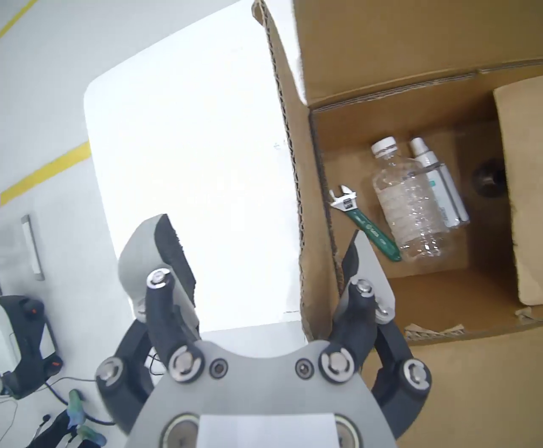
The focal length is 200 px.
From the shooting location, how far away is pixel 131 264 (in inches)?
3.17

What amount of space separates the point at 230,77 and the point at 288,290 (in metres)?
0.400

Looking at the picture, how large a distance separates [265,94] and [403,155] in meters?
0.245

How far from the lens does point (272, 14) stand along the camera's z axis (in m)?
0.329

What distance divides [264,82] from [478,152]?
35.1 centimetres

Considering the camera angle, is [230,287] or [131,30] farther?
[131,30]

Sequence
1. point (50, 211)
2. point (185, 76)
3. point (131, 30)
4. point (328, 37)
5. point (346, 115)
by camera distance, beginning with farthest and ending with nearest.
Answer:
point (50, 211) → point (131, 30) → point (185, 76) → point (346, 115) → point (328, 37)

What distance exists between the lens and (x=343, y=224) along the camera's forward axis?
1.086ft

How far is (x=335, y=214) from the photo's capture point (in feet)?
1.091

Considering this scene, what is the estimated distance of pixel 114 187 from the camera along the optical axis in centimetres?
43.0

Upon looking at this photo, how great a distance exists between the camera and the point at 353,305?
8.0 centimetres

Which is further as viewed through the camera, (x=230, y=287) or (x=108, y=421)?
(x=108, y=421)

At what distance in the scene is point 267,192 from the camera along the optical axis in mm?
361

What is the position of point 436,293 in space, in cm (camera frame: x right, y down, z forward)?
(21.8, 8.4, 24.4)

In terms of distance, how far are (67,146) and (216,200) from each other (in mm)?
1503

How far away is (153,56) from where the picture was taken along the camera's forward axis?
381 mm

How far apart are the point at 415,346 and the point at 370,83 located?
233 millimetres

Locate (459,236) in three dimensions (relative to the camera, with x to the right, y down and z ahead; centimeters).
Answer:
(29.7, 1.6, 29.1)

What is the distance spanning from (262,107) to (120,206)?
1.180 feet

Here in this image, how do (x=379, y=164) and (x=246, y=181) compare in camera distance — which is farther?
(x=246, y=181)

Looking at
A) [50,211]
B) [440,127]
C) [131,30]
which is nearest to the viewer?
[440,127]

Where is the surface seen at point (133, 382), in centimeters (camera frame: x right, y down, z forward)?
(-4.5, 5.4, 6.6)

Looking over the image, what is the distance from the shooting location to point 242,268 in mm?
383
